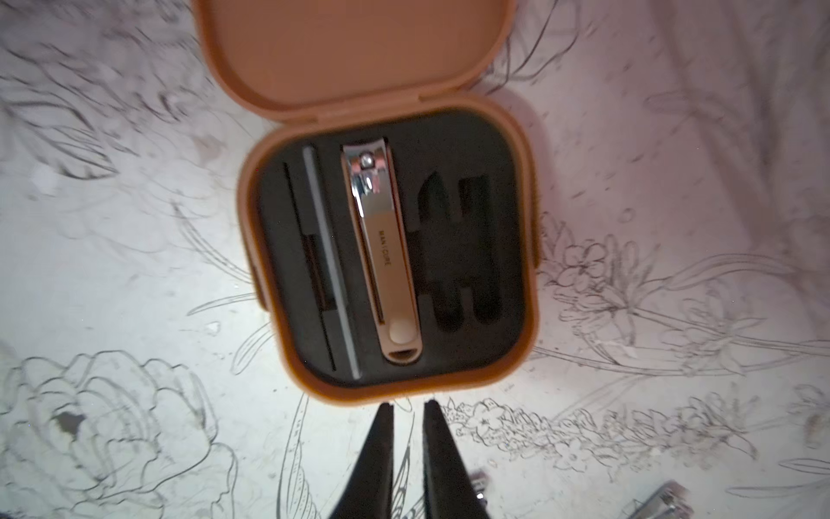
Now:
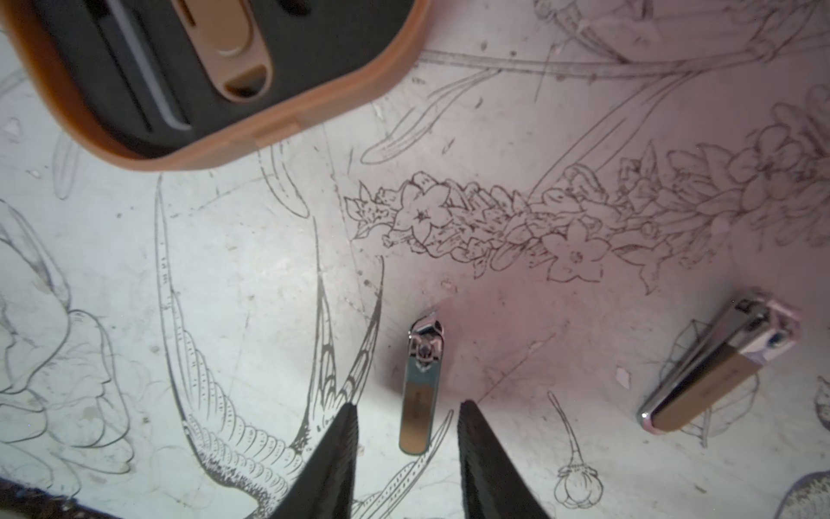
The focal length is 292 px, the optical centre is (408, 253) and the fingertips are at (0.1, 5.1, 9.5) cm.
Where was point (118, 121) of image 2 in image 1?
[314, 362]
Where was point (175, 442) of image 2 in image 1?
out of view
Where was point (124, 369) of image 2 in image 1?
[242, 486]
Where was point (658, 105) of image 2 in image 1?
[631, 387]
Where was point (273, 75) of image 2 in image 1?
[421, 353]
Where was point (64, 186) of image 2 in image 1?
[239, 366]
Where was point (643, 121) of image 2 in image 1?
[622, 393]
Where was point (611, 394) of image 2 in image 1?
out of view
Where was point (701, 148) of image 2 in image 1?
[650, 412]
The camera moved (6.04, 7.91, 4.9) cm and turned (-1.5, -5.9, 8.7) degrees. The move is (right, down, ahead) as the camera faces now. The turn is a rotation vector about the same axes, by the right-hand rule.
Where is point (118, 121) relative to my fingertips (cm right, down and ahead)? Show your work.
Same point in image 1: (314, 362)
Lens distortion: small
Corrected for the turn = (314, 362) rotated by (1.5, 5.9, -8.7) degrees = (363, 361)
Parallax in x = 363 - 118 = 245 px
Pixels from centre = 363 - 408 = -45 px
Depth = (focal length × move right - pixels from centre × move ahead) / parallax = (292 × 6.04 - (-45) × 4.9) / 245 = (1763.68 - (-220.5)) / 245 = 1984.18 / 245 = 8.1 cm
Right of the camera ≈ -8.1 cm
Down from the camera ≈ -3.4 cm
From the fingertips = (right, down, depth) - fingertips = (-8.1, -3.4, 8.1) - (0.1, 5.1, 9.5) = (-8.2, -8.5, -1.4) cm
Would closing now pinch that exact spot? no
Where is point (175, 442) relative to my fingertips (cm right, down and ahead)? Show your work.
Same point in image 1: out of view, so can't triangulate
Depth by eye ≈ 12.3 cm
Right of the camera ≈ -9.9 cm
Down from the camera ≈ 7.5 cm
From the fingertips = (right, down, depth) - fingertips = (-9.9, 7.5, 12.3) - (0.1, 5.1, 9.5) = (-10.0, 2.4, 2.8) cm
Would closing now pinch that exact spot? no
